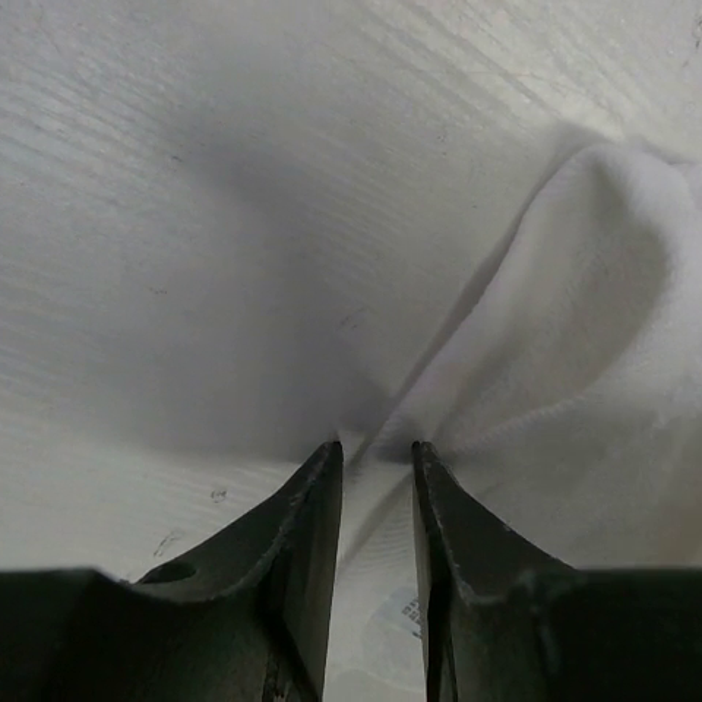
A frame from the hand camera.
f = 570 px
1. Work out how far the gripper fingertips are from the white towel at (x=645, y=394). [millimeters]
around 74 millimeters
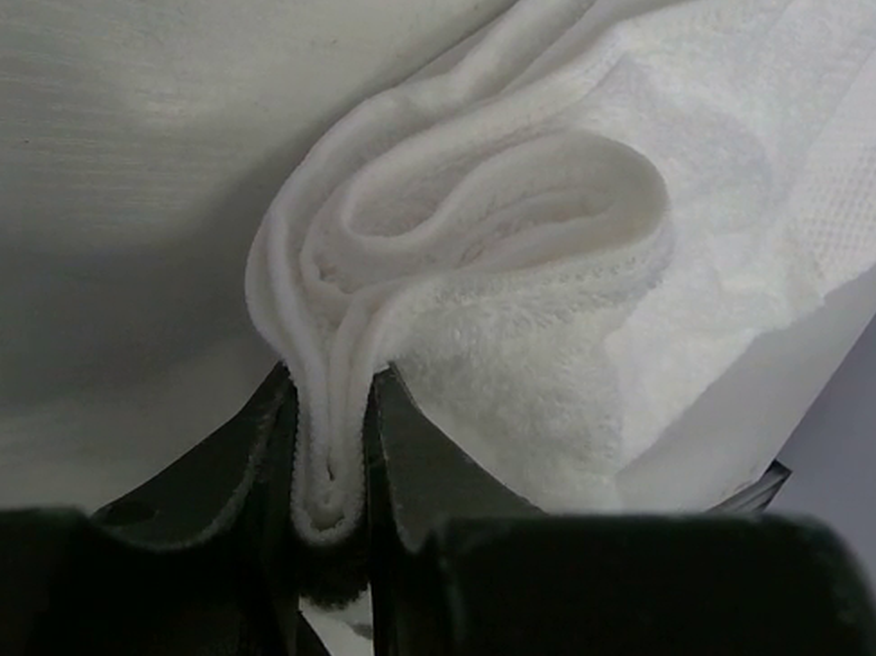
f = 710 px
2. Work out how far the gripper fingertips are from the white towel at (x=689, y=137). [millimeters]
around 123 millimeters
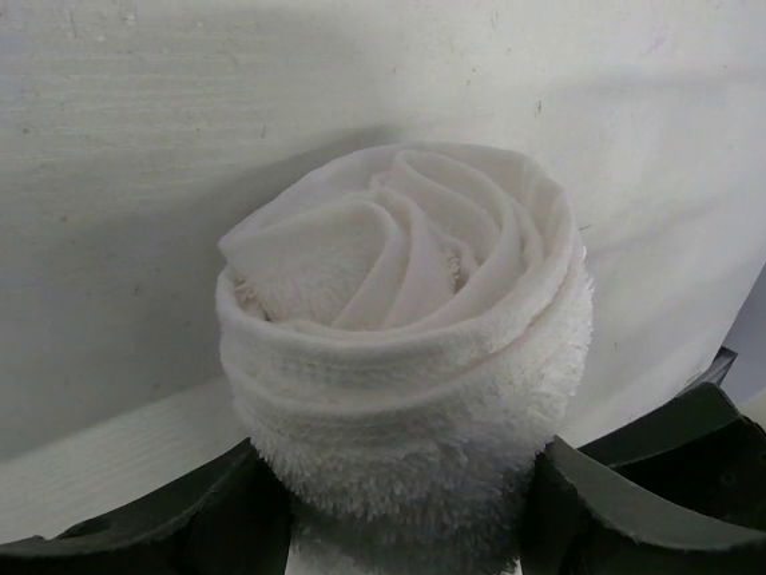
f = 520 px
3. Work out how far the gripper fingertips are from the white towel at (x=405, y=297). [millimeters]
around 61 millimeters
